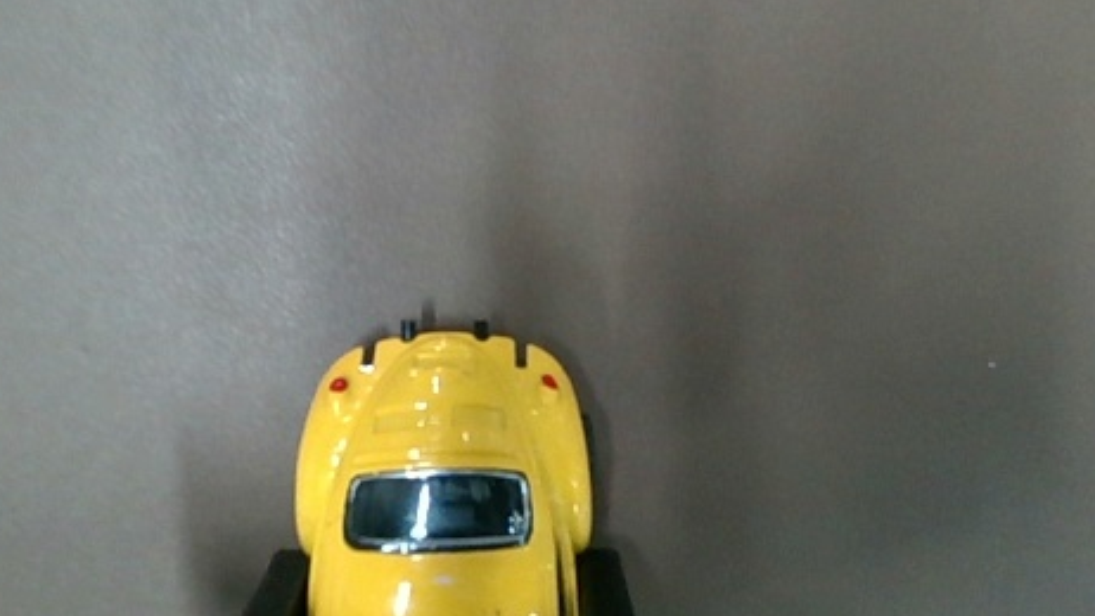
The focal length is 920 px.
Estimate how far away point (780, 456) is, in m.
0.163
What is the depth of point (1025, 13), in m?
0.157
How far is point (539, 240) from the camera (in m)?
0.157
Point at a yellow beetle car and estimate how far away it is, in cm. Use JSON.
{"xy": [444, 460], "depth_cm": 12.8}
